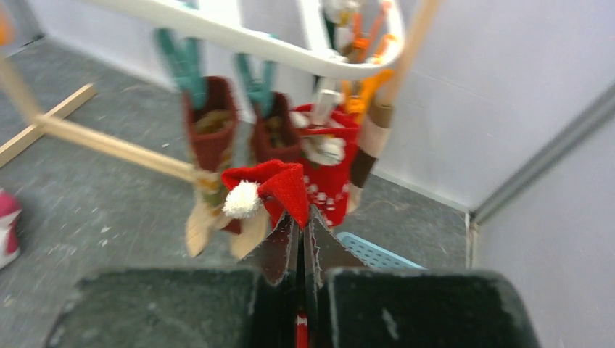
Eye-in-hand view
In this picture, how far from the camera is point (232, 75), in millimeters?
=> 684 mm
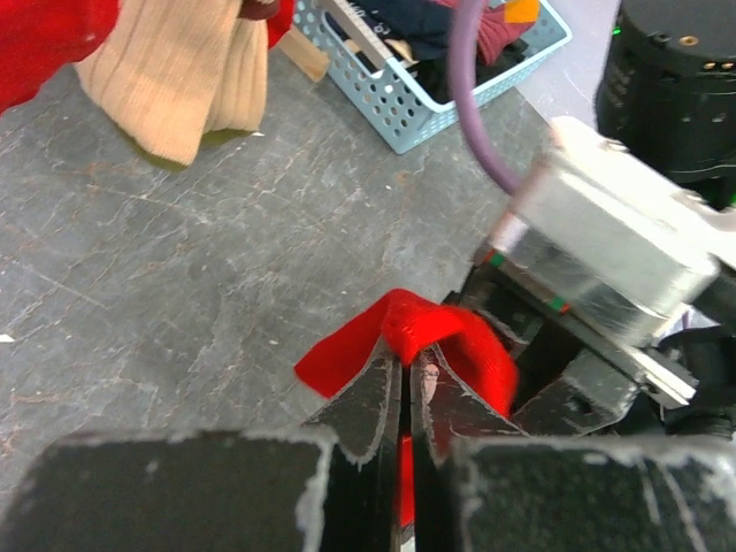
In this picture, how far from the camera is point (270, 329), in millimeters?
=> 379 mm
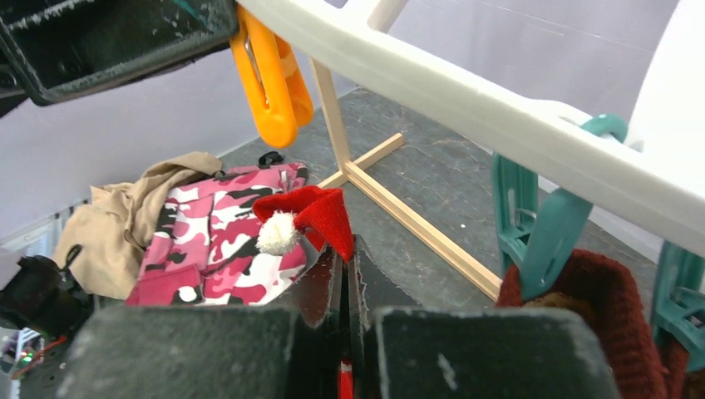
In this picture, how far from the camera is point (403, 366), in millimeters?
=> 31 mm
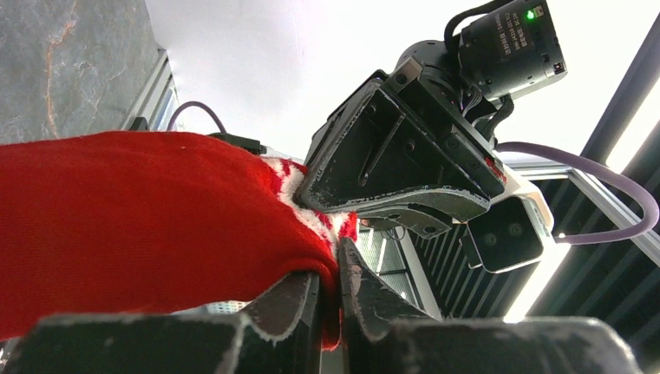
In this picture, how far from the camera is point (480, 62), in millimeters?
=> 239 mm
